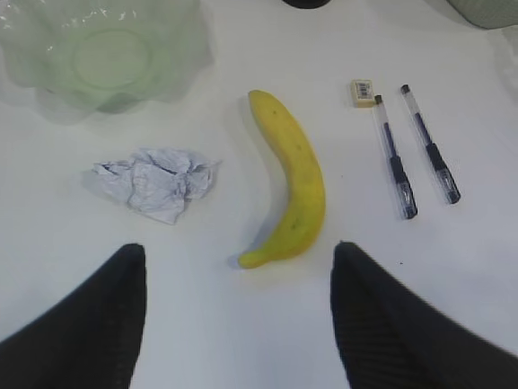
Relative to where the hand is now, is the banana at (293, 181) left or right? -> Pretty sure it's right.
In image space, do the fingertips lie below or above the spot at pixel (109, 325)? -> In the 2D image, the fingertips are above the spot at pixel (109, 325).
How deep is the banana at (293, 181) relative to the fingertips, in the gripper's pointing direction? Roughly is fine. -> 28 cm forward.
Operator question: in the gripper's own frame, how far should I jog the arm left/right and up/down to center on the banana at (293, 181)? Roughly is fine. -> Go 5 cm right and 10 cm down.
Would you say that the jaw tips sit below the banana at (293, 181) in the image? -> Yes.
